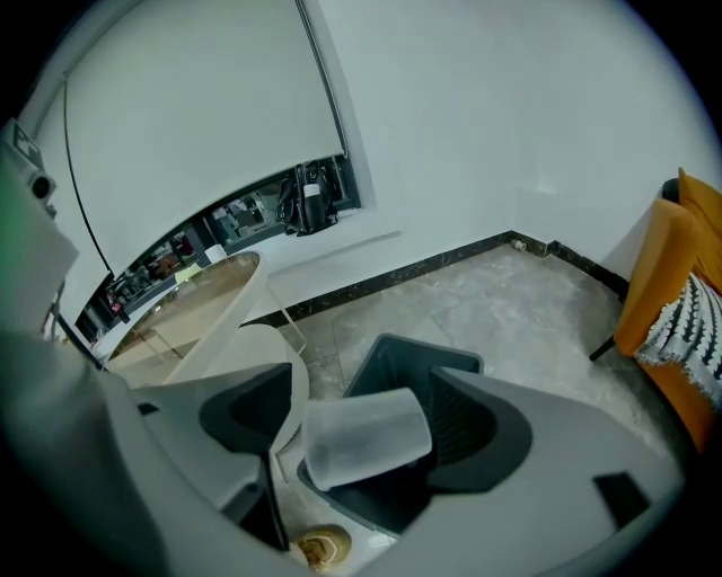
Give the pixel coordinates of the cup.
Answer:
(367, 437)

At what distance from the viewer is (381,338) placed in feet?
0.98

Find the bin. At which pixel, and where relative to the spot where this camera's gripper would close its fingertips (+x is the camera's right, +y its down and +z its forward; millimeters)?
[397, 363], offset (83, 101, 204)

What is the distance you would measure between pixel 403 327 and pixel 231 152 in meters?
1.05

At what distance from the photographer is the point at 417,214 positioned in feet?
2.32

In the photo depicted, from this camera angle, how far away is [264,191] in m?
0.80

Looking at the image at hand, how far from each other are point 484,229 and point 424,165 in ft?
1.82

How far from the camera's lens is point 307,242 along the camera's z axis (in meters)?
0.66

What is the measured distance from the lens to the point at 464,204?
2.402 feet

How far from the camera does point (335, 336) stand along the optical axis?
0.70 meters

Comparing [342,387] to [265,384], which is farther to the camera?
[342,387]

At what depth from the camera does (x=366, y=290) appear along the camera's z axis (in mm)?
846

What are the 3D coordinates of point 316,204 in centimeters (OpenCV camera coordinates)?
(-16.2, -31.0, 61.4)

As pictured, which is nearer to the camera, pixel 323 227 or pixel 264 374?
pixel 264 374

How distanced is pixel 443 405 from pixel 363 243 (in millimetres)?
694

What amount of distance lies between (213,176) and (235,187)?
0.12 metres

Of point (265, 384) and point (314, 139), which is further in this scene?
point (314, 139)

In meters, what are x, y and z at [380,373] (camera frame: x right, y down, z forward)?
(0.042, 0.168, 0.300)

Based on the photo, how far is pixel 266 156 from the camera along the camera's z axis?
583 mm
